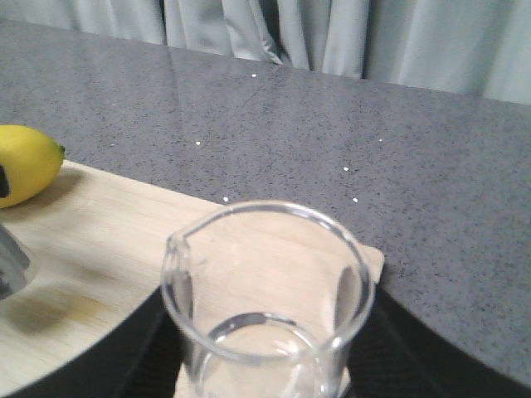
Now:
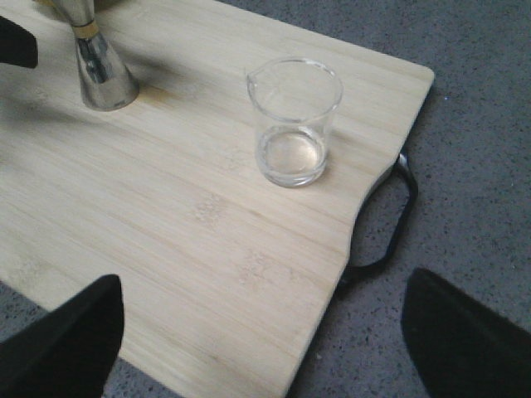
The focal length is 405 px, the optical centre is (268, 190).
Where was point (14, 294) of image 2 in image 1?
out of view
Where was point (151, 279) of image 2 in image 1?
out of view
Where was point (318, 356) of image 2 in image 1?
out of view
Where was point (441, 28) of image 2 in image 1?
[385, 197]
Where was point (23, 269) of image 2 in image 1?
out of view
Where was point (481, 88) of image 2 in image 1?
[434, 261]
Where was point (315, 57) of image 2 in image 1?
hidden
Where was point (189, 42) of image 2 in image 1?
[131, 238]
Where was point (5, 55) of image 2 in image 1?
moved
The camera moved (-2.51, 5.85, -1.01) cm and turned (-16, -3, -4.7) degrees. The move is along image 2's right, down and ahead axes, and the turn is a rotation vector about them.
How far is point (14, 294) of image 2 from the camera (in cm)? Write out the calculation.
Same point in image 1: out of view, so can't triangulate
Estimated depth ~ 22.4 cm
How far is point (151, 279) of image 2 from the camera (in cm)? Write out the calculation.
Same point in image 1: out of view, so can't triangulate
Estimated depth ~ 21.2 cm
